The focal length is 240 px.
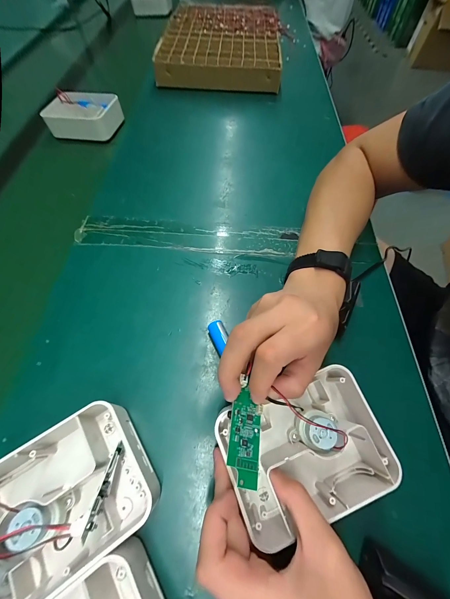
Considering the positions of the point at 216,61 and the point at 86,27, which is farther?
the point at 86,27

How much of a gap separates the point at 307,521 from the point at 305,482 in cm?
5.6

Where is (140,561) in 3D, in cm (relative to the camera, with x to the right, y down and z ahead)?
(-6.2, 19.3, 17.8)

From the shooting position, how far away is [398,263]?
1.537ft

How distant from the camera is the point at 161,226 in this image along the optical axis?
0.363m

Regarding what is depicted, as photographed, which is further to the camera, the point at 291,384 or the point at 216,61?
the point at 216,61

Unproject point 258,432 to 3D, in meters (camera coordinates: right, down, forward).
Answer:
(0.024, 0.096, 0.174)

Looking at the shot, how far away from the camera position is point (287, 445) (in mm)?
222

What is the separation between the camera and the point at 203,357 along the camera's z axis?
0.274 metres

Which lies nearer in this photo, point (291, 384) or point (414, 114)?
point (291, 384)

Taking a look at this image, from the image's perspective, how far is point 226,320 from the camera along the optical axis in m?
0.298

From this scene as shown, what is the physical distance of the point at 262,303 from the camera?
19.9cm

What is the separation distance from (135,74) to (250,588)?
4.844ft

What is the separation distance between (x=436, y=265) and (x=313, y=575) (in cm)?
155.9

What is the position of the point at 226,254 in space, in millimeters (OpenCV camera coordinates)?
(2, -64, 344)

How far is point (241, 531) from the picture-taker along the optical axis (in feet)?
0.547

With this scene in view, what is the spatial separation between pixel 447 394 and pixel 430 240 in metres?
1.162

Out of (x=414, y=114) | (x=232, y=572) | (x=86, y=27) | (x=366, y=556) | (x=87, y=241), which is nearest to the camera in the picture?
(x=232, y=572)

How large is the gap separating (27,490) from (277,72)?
2.583 ft

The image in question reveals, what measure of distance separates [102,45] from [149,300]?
4.094ft

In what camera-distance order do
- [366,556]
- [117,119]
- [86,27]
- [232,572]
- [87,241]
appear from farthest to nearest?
[86,27]
[117,119]
[87,241]
[366,556]
[232,572]

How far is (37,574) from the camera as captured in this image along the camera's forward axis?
0.185 meters

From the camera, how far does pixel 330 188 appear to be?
0.320 meters
